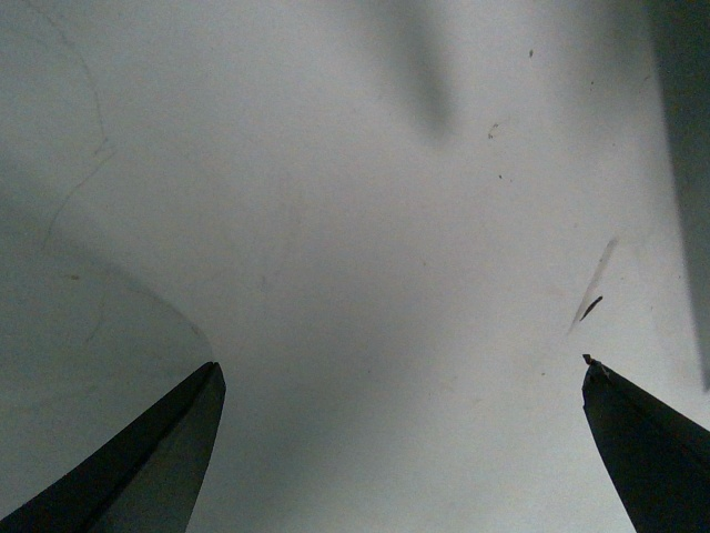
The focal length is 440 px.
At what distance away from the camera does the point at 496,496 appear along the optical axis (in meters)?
0.197

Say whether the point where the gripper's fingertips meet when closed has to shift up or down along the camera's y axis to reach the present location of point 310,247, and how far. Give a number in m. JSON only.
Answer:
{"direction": "up", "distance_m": 0.028}

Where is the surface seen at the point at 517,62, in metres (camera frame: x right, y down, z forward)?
(0.045, -0.058, 0.122)

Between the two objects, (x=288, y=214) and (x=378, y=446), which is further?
(x=378, y=446)

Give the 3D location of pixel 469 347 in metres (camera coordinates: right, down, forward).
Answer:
(0.040, 0.025, 0.152)

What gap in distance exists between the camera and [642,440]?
0.262 feet

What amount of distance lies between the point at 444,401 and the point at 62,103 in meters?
0.136

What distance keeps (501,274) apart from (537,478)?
0.123 metres

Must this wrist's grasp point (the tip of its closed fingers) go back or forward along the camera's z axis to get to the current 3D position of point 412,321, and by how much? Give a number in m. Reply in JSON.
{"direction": "forward", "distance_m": 0.032}

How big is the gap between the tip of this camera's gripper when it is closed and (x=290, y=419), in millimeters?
37

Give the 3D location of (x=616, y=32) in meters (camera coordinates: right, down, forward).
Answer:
(0.083, -0.076, 0.138)

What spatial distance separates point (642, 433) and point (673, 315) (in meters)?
0.194

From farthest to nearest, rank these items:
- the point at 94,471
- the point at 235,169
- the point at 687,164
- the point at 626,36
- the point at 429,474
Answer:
the point at 687,164 → the point at 429,474 → the point at 626,36 → the point at 235,169 → the point at 94,471

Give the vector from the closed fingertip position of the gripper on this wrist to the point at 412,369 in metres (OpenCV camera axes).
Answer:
(0.009, 0.009, 0.039)

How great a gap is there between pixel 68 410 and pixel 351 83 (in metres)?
0.093

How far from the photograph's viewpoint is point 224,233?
0.096 m

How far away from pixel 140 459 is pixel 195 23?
0.076 m

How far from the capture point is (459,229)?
0.132 m

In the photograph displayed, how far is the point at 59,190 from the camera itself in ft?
0.257

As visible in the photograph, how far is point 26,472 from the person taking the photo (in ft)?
0.300

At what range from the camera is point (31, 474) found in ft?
0.302

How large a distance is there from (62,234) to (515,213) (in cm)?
12.3

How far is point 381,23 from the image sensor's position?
0.324 ft

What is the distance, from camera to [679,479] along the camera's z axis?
7.2 cm

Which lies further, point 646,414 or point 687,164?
point 687,164

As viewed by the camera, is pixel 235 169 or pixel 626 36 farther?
pixel 626 36

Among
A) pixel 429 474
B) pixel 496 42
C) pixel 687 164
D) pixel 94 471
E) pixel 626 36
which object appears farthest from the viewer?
pixel 687 164
